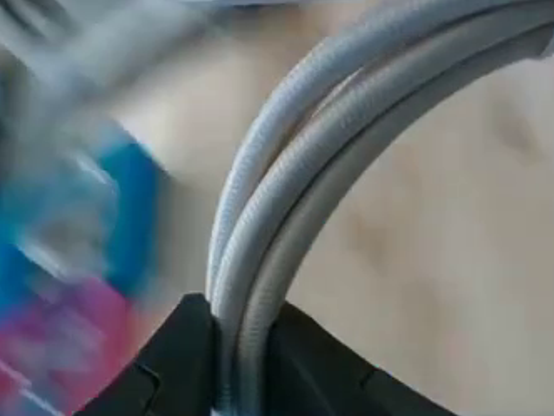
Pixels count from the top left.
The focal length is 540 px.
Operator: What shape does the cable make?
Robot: A curved arc
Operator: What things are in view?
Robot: I can see a looped grey braided cable, dark gripper fingers, blurry blue and pink objects, and a light wood-like surface.
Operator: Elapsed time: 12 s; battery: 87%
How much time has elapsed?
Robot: 12 seconds have elapsed.
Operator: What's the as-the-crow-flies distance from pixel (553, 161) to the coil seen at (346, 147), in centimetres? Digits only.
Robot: 31.9
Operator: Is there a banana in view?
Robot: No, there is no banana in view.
